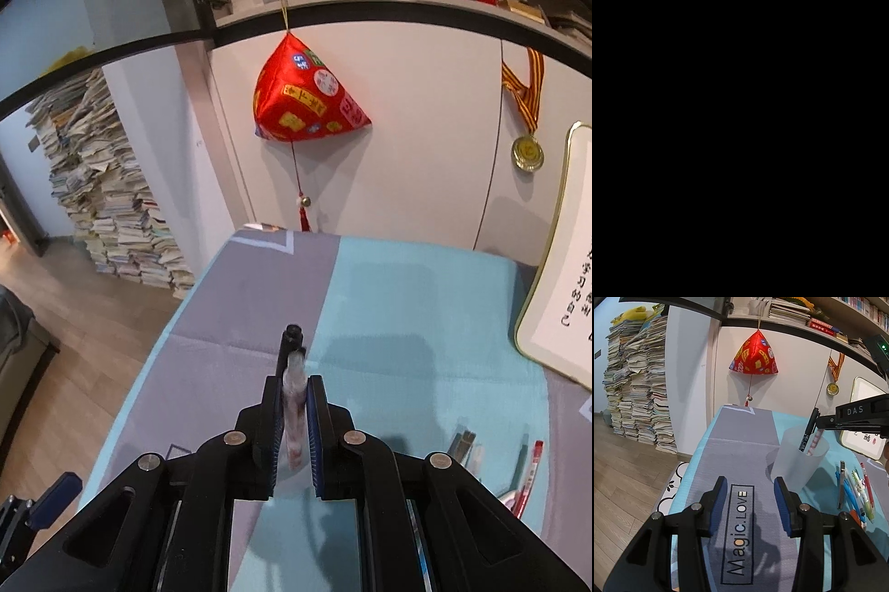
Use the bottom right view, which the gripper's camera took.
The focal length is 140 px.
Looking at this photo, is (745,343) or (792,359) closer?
(745,343)

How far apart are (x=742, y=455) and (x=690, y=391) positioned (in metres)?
0.491

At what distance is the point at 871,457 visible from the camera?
313 mm

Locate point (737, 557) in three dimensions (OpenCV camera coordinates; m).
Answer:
(-0.008, 0.143, 0.133)

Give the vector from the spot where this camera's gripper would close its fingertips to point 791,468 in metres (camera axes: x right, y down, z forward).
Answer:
(0.061, -0.002, 0.058)

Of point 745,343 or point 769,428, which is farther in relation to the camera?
point 745,343

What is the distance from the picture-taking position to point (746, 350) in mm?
413

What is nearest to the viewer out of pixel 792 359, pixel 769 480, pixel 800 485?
pixel 800 485

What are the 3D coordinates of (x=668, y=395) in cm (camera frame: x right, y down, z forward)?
(-38.7, -25.8, 62.9)

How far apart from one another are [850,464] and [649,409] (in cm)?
111.8

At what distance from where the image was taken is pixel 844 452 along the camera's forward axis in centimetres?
32.7

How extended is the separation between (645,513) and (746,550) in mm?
754

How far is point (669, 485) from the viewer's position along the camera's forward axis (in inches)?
29.90

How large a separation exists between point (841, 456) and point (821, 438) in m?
0.191

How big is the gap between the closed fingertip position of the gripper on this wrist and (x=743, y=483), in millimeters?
107

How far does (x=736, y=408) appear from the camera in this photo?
0.456 meters

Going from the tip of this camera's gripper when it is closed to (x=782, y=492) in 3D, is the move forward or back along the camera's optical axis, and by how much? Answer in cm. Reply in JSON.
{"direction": "back", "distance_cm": 3.6}

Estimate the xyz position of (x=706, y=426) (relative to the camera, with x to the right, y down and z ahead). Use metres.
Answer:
(-0.187, -0.097, 0.726)

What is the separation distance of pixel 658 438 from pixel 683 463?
29.8 centimetres

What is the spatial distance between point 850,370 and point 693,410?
83.6 cm

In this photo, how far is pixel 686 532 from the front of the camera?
5.6 centimetres

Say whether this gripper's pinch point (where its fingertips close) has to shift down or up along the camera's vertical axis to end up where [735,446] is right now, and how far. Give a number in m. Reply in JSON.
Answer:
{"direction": "up", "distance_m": 0.030}

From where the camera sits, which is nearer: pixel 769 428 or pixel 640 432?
pixel 769 428

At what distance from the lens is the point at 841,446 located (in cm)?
34.8

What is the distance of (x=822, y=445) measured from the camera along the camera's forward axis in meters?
0.193

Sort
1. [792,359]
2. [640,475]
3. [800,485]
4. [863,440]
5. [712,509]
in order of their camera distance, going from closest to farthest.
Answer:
[712,509]
[800,485]
[863,440]
[792,359]
[640,475]

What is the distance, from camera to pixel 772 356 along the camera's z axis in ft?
1.504
